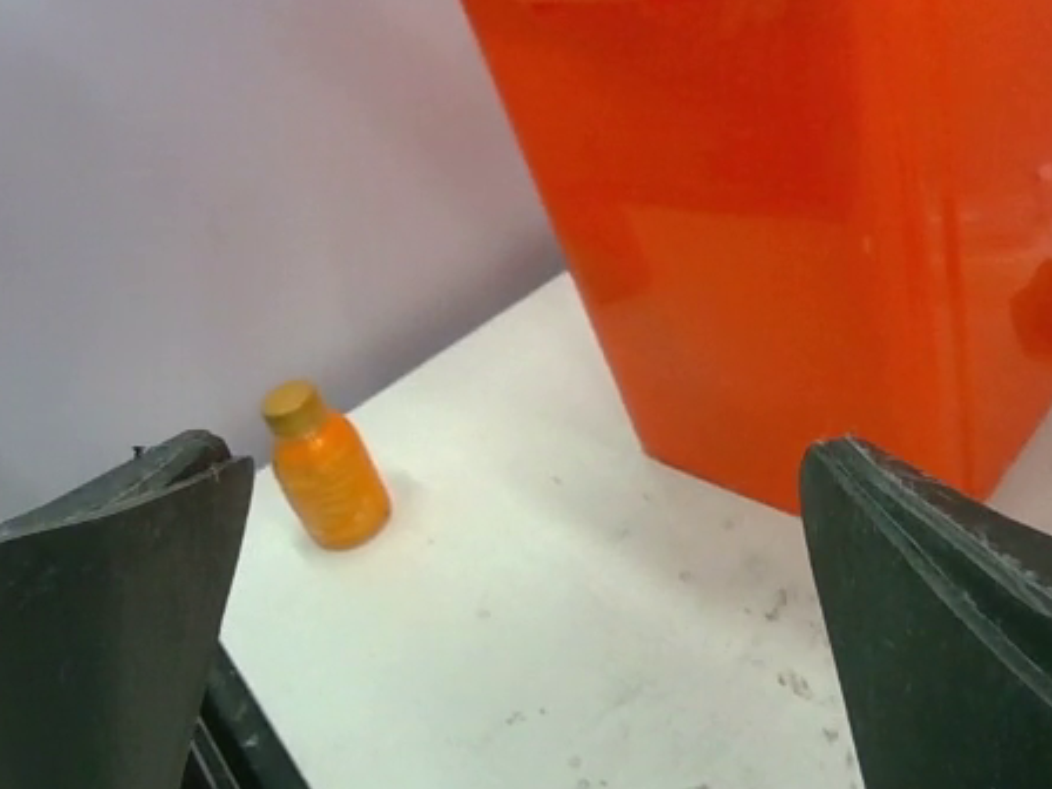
Longest visible extent of the orange bottle located at (329, 480) (centimeters)? Roughly is fine. Return JSON. Answer: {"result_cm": 13}
Is the orange bottle located at (329, 480)'s width under 4.4 centimeters? Return JSON. Answer: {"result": false}
